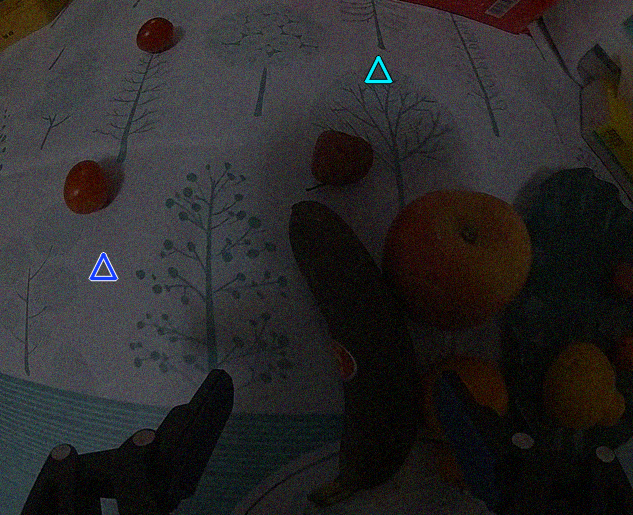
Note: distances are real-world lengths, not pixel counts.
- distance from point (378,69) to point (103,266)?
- 21.2 centimetres.
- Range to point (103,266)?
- 14.3 centimetres.
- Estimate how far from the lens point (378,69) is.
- 19.2 centimetres.
